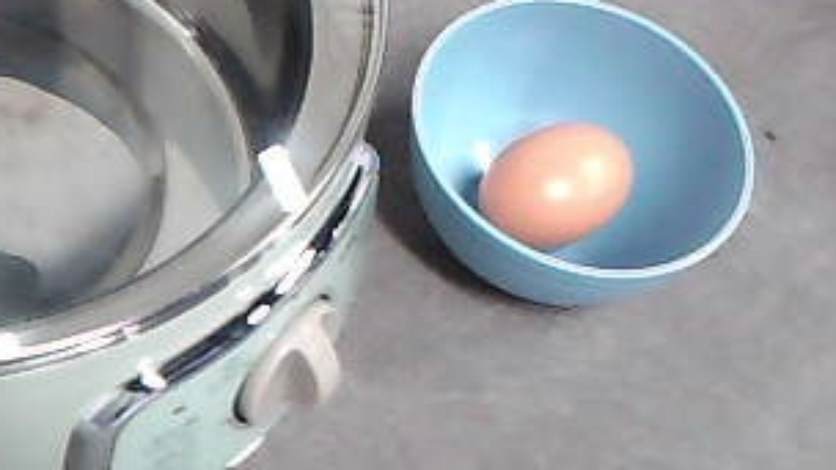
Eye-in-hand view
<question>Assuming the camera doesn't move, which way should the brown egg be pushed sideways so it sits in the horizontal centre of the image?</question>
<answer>left</answer>
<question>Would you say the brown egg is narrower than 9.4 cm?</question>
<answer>Yep</answer>
